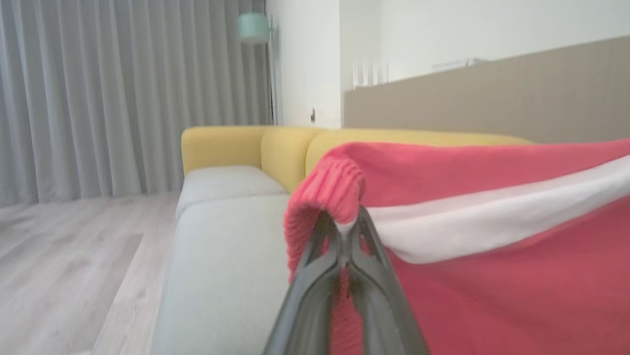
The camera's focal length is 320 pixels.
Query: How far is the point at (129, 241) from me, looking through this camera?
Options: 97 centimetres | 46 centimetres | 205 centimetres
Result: 205 centimetres
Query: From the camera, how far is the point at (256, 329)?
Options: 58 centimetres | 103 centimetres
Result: 58 centimetres
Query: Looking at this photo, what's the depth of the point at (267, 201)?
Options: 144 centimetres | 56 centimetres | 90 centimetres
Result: 144 centimetres
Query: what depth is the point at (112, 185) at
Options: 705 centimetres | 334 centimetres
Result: 334 centimetres
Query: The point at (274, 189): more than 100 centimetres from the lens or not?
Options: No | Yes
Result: Yes
